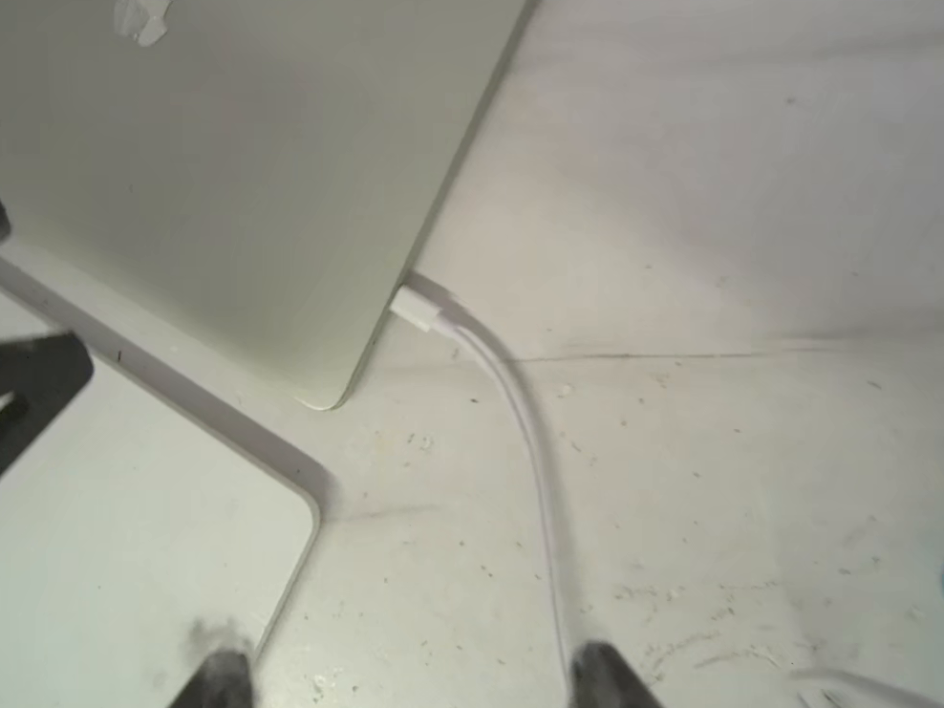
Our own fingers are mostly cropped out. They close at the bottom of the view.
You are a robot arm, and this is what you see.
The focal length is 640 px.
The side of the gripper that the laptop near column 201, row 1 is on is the left.
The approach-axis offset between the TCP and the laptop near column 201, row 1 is 23.6 centimeters.
